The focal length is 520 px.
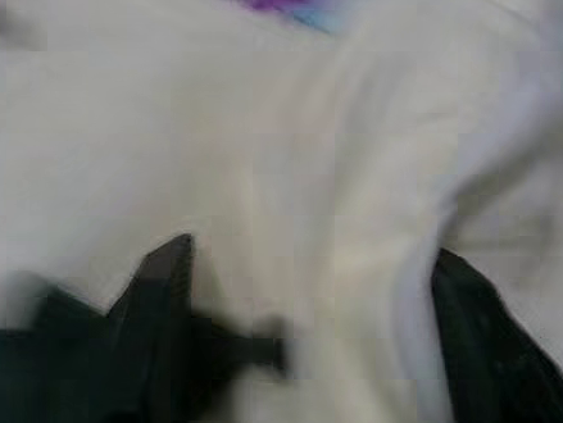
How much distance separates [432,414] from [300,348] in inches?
1.17

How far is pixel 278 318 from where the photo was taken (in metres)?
0.11

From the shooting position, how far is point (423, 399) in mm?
85

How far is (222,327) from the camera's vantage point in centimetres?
11.3

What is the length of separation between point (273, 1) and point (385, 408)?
30.9 centimetres

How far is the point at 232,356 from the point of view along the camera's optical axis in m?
0.11

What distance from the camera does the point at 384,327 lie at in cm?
9.2

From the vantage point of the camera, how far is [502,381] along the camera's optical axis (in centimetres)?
7.4

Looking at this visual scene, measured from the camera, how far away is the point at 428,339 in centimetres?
8.7

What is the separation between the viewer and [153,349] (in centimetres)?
7.4

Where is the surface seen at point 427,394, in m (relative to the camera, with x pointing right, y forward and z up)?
(0.023, 0.085, -0.029)

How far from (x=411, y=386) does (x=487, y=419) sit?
13mm

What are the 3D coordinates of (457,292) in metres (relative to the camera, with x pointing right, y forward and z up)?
(0.027, 0.084, -0.013)

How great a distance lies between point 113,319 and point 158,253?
1.7 centimetres

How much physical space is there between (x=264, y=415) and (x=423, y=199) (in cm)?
5.2

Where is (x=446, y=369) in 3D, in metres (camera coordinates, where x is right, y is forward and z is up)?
(0.025, 0.083, -0.024)

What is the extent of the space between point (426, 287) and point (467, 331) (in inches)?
0.42

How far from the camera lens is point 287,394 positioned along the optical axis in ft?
0.33
